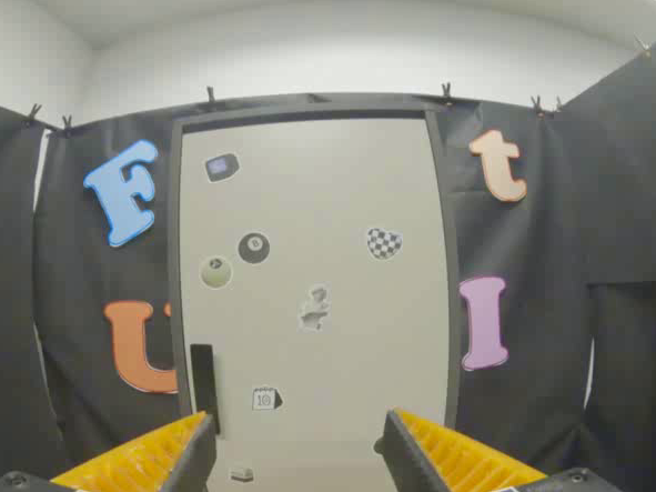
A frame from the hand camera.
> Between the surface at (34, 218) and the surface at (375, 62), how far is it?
150.2 centimetres.
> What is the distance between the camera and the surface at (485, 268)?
110.2 centimetres.
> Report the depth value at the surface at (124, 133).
109.1 centimetres.
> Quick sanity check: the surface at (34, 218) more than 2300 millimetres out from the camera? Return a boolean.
False
